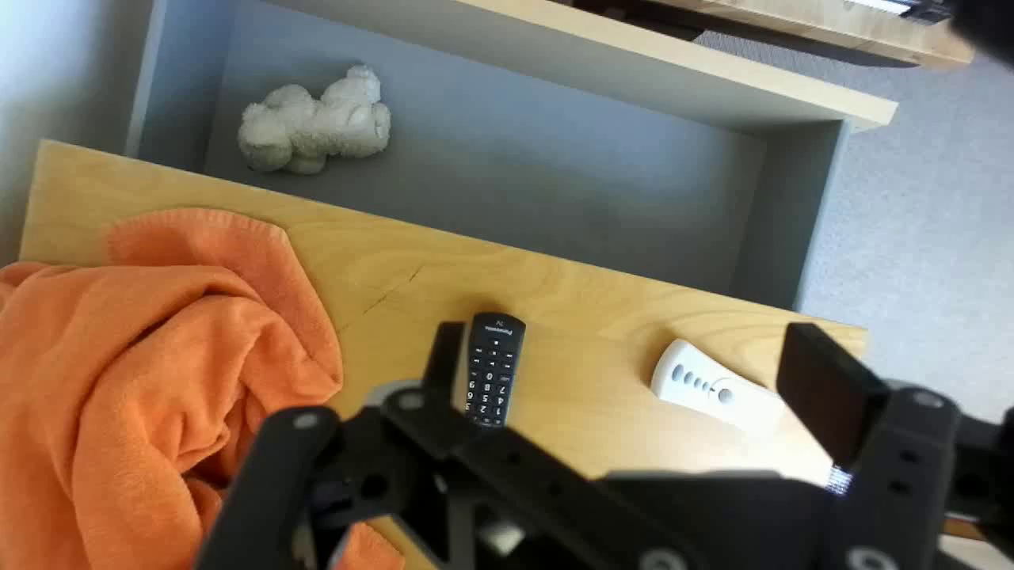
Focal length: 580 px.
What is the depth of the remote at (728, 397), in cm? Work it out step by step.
Real size: about 13.1 cm
Opposite edges: (658, 362), (777, 421)
Apparent size = sqrt((777 - 658)^2 + (421 - 362)^2) = 133 px
Depth = focal length * real size / apparent size = 580 * 13.1 / 133 = 57.1 cm
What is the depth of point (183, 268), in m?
0.476
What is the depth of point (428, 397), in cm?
11.7
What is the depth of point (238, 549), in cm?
7.9
